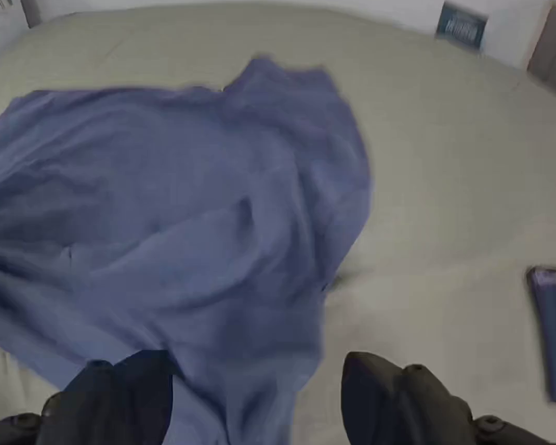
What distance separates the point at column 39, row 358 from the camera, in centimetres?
17.1 centimetres.
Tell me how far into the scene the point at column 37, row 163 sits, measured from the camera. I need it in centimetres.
28.6 centimetres.
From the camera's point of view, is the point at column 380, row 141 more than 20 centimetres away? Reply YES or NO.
YES.
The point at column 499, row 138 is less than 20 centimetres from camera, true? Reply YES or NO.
NO.
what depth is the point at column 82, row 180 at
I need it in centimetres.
28.2 centimetres.
